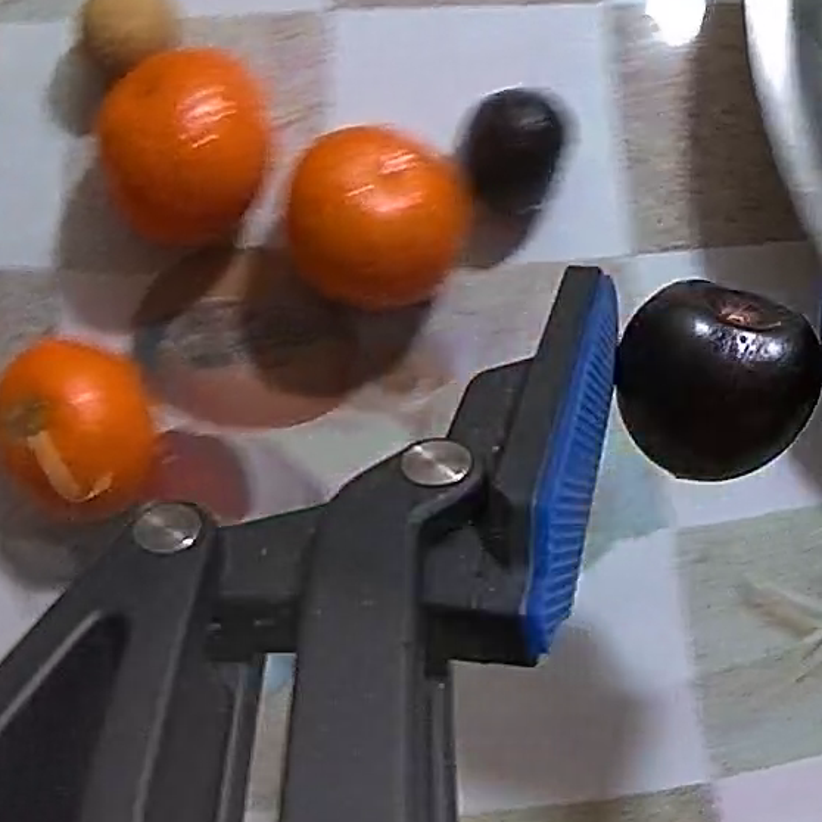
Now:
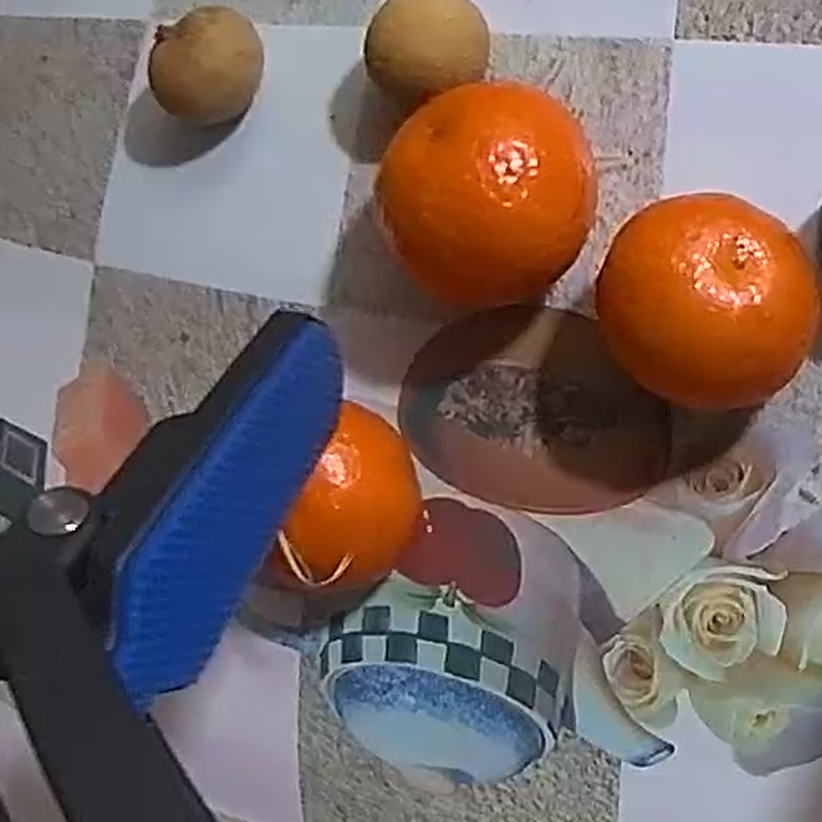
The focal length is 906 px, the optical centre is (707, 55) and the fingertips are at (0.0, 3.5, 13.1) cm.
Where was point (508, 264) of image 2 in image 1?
[207, 199]
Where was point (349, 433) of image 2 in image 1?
[90, 361]
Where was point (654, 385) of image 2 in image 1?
[336, 291]
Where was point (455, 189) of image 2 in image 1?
[159, 134]
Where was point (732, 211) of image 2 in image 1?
[385, 136]
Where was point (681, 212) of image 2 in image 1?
[343, 140]
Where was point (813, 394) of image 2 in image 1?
[473, 298]
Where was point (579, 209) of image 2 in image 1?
[262, 151]
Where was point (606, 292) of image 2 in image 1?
[291, 217]
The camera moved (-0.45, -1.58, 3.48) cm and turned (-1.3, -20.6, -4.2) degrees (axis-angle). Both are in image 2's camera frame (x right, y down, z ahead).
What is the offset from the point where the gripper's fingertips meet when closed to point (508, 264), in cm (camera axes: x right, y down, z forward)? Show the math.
Same point in image 1: (207, 199)
Lens distortion: noticeable, but triangulation still works here
With the camera's turn undone = (207, 199) rotated by (1.3, 20.6, 4.2) degrees = (568, 141)
Disparity in y = 141 - 264 = -123 px
Pixels from centre = 141 - 55 = 86 px
Depth = (focal length * move down - pixels from centre * move ahead) / disparity = (906 * (-1.58) - 86 * 3.48) / (-123) = (-1431.48 - 299.28) / (-123) = -1730.76 / (-123) = 14.1 cm
Right of the camera ≈ -3.2 cm
Down from the camera ≈ 3.4 cm
From the fingertips = (right, down, depth) - fingertips = (-3.2, 3.4, 14.1) - (0.0, 3.5, 13.1) = (-3.2, -0.1, 1.0) cm
Would the fingertips close on that exact spot? maybe
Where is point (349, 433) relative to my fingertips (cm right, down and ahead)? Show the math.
Same point in image 1: (90, 361)
Lens distortion: noticeable, but triangulation still works here
With the camera's turn undone = (90, 361) rotated by (1.3, 20.6, 4.2) degrees = (473, 266)
Disparity in y = 266 - 433 = -167 px
Pixels from centre = 266 - 55 = 211 px
Depth = (focal length * move down - pixels from centre * move ahead) / disparity = (906 * (-1.58) - 211 * 3.48) / (-167) = (-1431.48 - 734.28) / (-167) = -2165.76 / (-167) = 13.0 cm
Right of the camera ≈ -5.8 cm
Down from the camera ≈ 6.1 cm
From the fingertips = (right, down, depth) - fingertips = (-5.8, 6.1, 13.0) - (0.0, 3.5, 13.1) = (-5.8, 2.6, -0.1) cm
Would the fingertips close on that exact spot? no
